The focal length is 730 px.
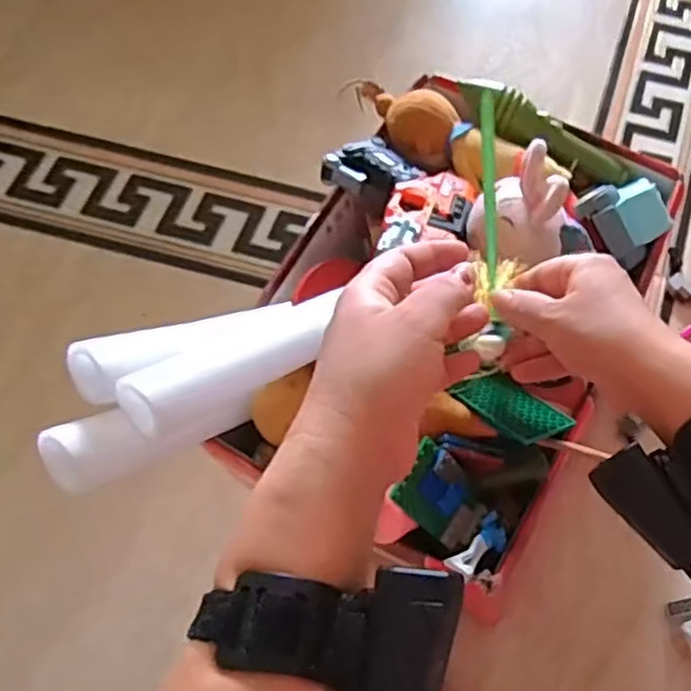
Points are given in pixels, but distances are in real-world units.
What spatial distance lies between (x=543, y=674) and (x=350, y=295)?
0.49 metres

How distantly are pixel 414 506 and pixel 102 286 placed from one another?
0.60 m

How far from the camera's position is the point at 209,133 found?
1.04m

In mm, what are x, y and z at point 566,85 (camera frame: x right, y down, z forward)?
(319, -362, 1010)

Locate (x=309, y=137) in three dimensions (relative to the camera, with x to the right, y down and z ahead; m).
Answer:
(-0.029, -0.259, 0.992)

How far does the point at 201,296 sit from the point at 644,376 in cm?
66.1

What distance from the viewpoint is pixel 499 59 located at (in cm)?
105.7

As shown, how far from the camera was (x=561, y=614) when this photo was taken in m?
0.68

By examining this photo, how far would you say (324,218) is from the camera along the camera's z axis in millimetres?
647

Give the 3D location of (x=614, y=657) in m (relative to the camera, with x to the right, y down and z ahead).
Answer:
(0.268, 0.313, 0.658)

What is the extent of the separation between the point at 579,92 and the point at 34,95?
0.74 m

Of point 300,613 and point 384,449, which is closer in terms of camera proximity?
point 300,613

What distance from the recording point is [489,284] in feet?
1.62

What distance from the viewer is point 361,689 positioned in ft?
0.93

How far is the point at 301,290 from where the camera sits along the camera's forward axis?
604 millimetres

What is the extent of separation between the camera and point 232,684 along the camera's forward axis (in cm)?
27.2

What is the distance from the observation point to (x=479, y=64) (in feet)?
3.45

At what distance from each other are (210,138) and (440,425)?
672mm

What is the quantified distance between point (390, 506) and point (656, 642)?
380 mm
